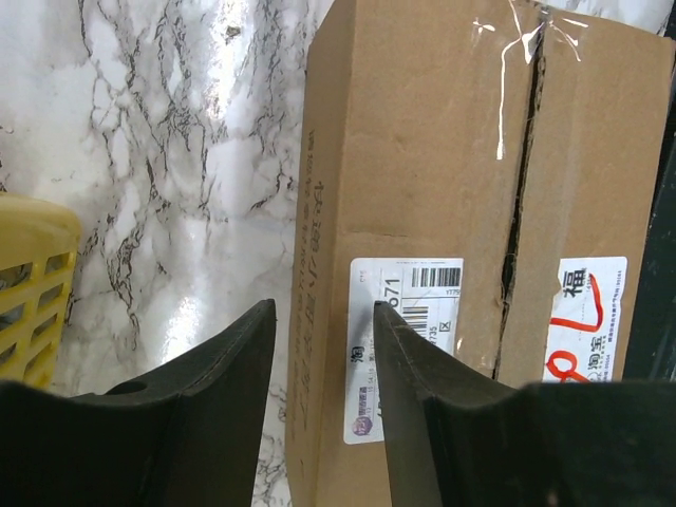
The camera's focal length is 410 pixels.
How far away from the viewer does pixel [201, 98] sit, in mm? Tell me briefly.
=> 218 millimeters or so.
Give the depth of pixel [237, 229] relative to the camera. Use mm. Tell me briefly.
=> Estimated at 232 millimeters.
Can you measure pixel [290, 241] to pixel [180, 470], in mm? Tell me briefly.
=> About 183 millimeters.
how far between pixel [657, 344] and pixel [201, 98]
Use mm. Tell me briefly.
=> I get 372 millimeters.
